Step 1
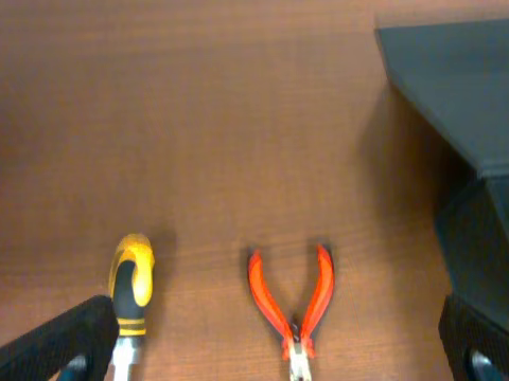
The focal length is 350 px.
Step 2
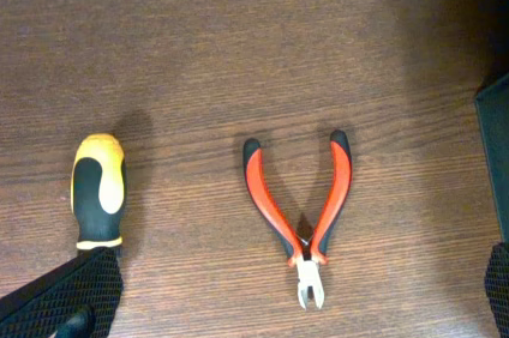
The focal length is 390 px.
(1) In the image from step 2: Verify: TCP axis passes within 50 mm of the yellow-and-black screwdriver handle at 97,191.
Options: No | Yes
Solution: No
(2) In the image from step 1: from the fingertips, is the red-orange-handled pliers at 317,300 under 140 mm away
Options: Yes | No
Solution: No
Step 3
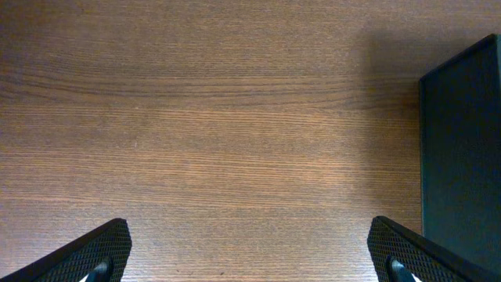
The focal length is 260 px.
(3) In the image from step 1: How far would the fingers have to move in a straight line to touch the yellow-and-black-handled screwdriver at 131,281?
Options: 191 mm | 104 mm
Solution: 191 mm
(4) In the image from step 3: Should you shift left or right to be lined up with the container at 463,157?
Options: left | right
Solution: right
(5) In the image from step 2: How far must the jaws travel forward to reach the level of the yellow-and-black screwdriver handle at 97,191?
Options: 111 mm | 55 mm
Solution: 111 mm
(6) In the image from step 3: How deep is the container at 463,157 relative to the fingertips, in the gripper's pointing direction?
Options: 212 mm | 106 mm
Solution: 106 mm
